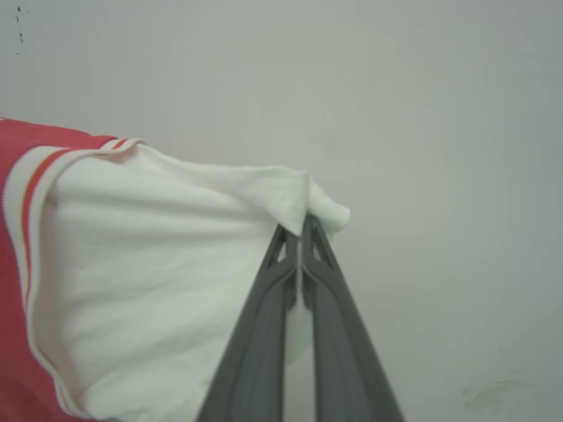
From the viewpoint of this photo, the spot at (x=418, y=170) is 0.334 m away.
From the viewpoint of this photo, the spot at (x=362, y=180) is 0.346 m away.
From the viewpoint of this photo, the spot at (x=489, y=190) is 0.326 m away.
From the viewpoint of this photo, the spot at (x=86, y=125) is 0.327 m away.
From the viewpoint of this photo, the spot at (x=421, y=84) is 0.311 m away.
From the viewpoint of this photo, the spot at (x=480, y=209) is 0.332 m away.
